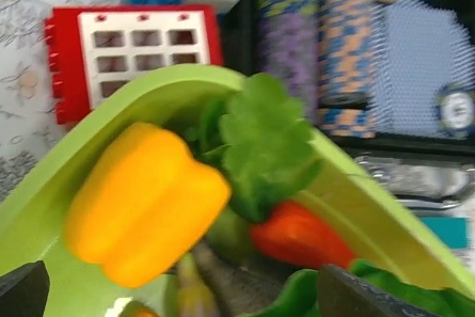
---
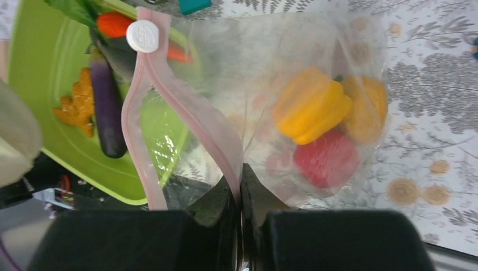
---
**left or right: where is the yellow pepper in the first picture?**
left

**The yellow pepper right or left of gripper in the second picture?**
right

